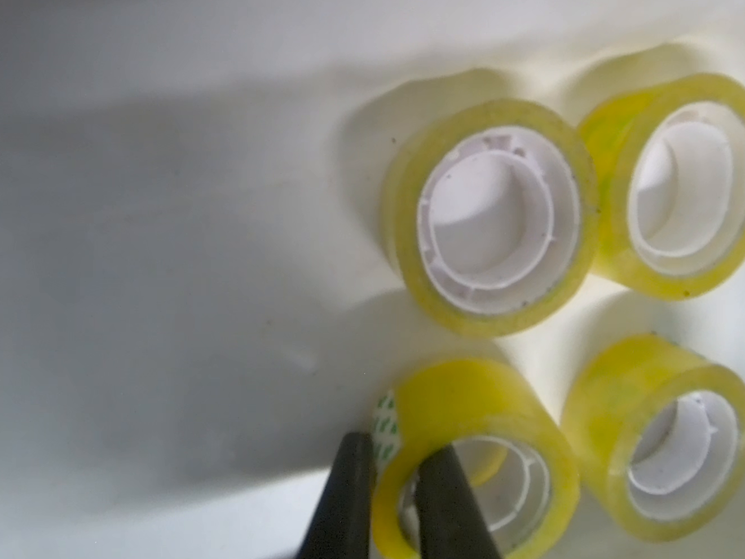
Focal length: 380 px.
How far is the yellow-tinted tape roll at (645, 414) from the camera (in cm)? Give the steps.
True size ≈ 4.3 cm
Opposite edges: (614, 518), (695, 355)
Size in pixels = √((695 − 614)² + (518 − 355)²) = 182 px
Depth = focal length × true size ÷ size in pixels = 380 × 4.3 ÷ 182 = 9.0 cm
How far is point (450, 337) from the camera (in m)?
0.10
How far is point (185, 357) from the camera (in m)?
0.09
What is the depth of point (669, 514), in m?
0.10
